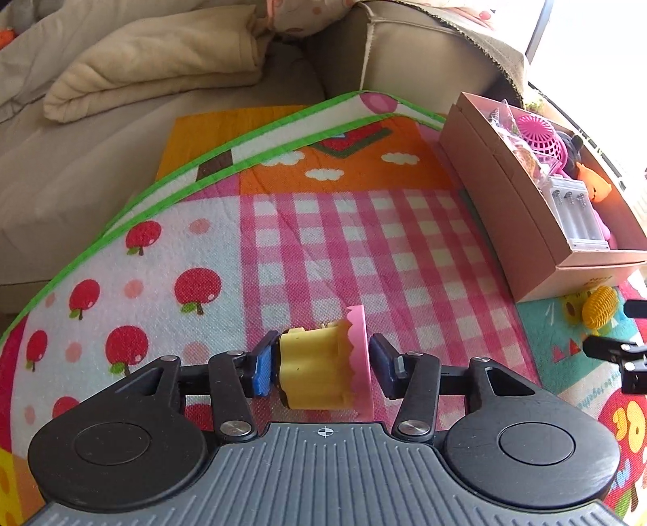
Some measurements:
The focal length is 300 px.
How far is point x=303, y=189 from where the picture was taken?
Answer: Somewhere near 233 mm.
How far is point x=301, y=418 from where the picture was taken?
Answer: Somewhere near 142 mm.
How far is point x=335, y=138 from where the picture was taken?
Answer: Somewhere near 277 mm.
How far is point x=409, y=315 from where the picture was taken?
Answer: Somewhere near 186 mm.
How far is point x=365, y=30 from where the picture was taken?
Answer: Somewhere near 263 mm.
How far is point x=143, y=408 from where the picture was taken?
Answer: Somewhere near 61 mm.
